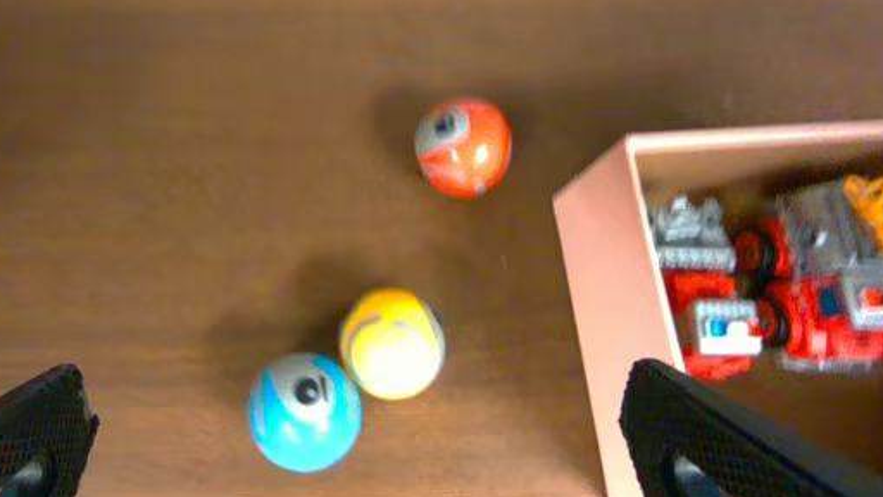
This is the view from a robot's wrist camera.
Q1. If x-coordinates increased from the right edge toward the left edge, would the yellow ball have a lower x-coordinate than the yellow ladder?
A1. No.

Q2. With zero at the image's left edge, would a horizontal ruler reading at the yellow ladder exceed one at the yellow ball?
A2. Yes.

